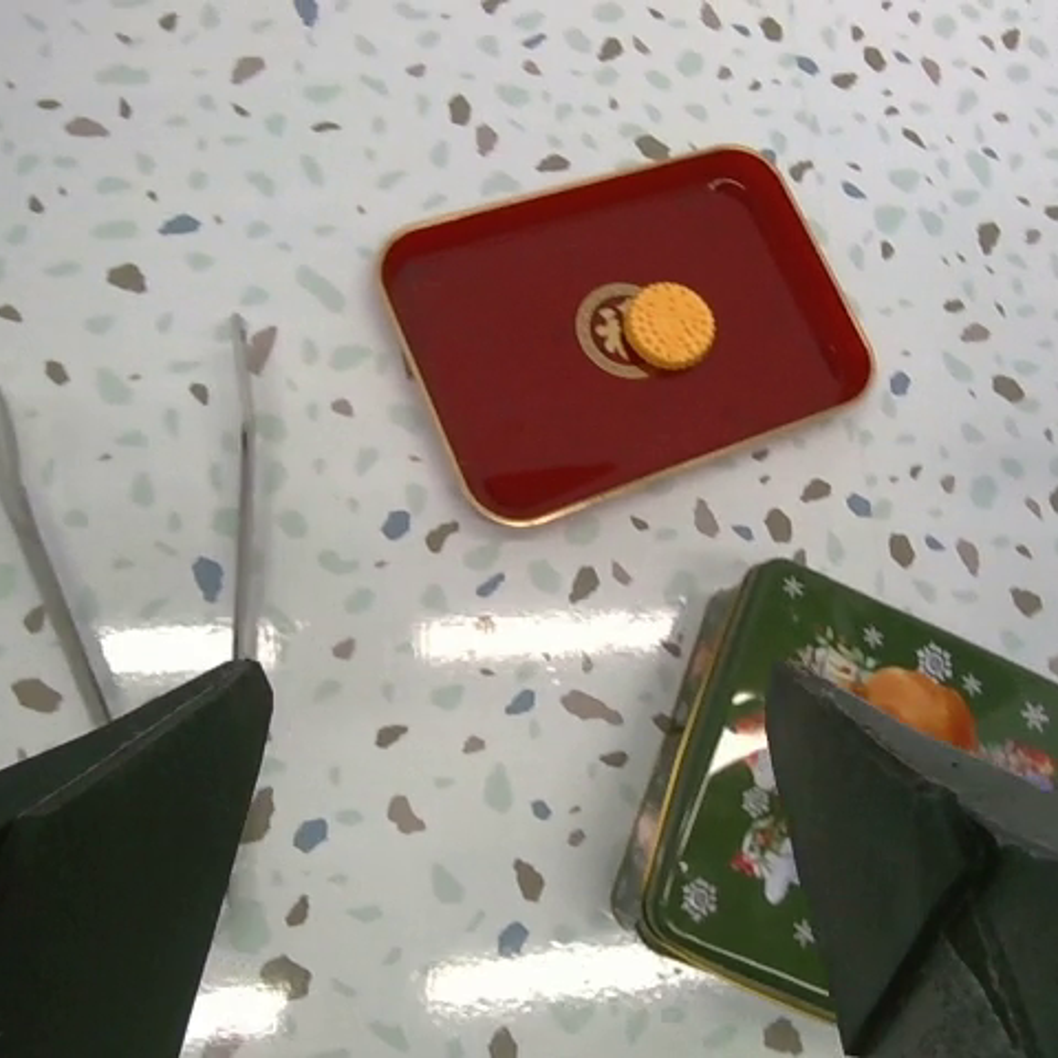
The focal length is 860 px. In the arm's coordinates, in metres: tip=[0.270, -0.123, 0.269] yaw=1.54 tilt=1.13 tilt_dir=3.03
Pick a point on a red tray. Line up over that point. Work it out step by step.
Red tray: at (505, 296)
Spot straight below the gripper: (440, 743)
Offset right in the picture ≈ 0.024 m
Offset up in the picture ≈ 0.231 m
Picture right, in the arm's axes = (cos(yaw), sin(yaw)) = (cos(1.54), sin(1.54)) = (0.031, 1.000)
Picture up, in the arm's axes = (-sin(yaw), cos(yaw)) = (-1.000, 0.031)
Move = offset right × picture right + offset up × picture up = 0.024 × (0.031, 1.000) + 0.231 × (-1.000, 0.031) = (-0.230, 0.031) m
Goal = tip + move = (0.270, -0.123) + (-0.230, 0.031) = (0.040, -0.092) m
Length of the move = √((-0.230)² + 0.031²) = 0.232 m
Lined up already (within 0.02 m)? 0.232 ≥ 0.02, so no
